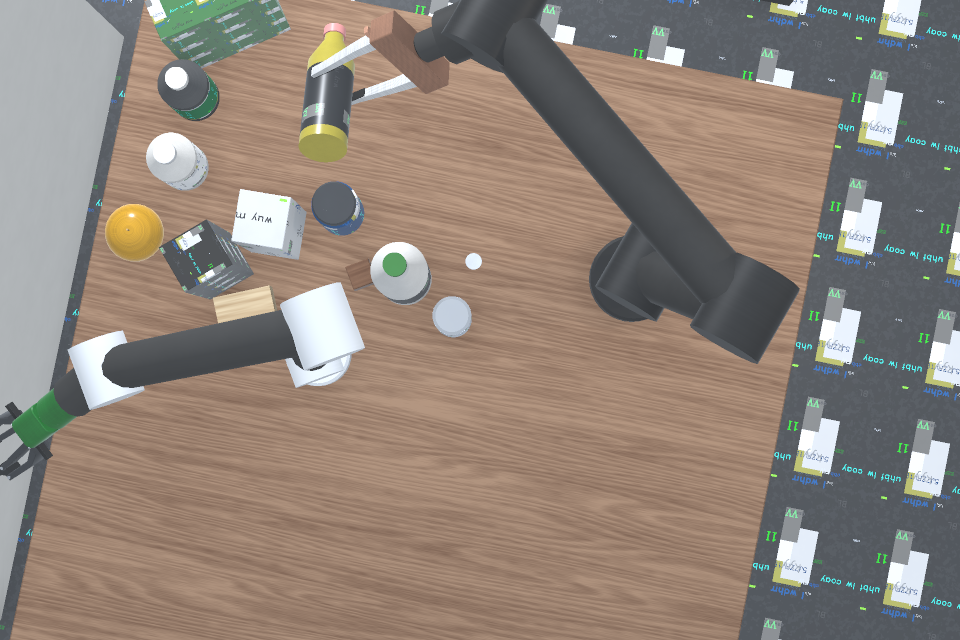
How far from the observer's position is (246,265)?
2.230 metres

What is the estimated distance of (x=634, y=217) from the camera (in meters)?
1.890

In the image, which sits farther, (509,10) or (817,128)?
(817,128)

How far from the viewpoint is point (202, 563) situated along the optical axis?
2.252 m

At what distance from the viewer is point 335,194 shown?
2.133m

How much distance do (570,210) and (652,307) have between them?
0.283 m

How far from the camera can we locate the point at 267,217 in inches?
81.88

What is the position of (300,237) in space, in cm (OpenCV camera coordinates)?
(-25.8, -11.8, 224.6)

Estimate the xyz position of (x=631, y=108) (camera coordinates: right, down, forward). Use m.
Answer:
(0.220, -0.308, 2.276)

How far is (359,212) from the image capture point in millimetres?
2184

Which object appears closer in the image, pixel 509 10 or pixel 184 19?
pixel 509 10

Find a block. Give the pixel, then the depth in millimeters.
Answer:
(245,304), 2232 millimeters

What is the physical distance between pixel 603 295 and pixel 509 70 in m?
0.440

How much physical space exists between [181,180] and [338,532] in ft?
1.799

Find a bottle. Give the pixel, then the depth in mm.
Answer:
(401, 273), 1965 mm

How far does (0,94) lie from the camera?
240.9 centimetres

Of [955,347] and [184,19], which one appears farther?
[955,347]

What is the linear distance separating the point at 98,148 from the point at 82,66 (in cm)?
24.9

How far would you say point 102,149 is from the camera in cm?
304.1
